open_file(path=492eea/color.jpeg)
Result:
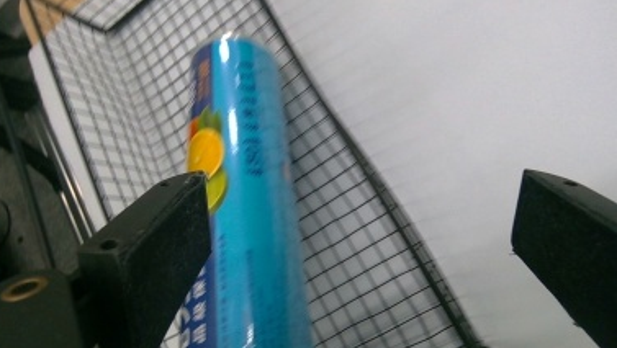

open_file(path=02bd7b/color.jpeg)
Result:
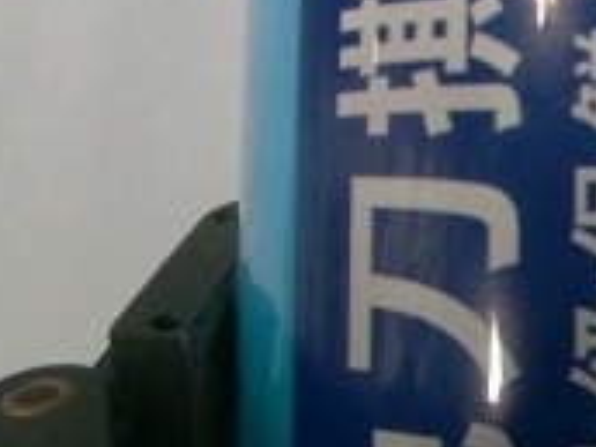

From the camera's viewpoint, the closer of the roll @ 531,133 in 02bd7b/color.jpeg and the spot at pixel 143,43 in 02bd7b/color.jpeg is the roll @ 531,133 in 02bd7b/color.jpeg.
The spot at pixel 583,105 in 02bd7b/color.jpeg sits five centimetres from the camera.
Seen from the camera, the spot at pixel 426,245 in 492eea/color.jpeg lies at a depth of twenty-two centimetres.
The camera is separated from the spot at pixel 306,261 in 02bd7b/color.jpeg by six centimetres.
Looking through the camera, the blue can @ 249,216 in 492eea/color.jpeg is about seventeen centimetres away.
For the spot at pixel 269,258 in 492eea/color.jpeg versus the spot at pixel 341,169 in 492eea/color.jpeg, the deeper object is the spot at pixel 341,169 in 492eea/color.jpeg.
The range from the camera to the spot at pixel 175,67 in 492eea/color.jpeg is twenty-nine centimetres.
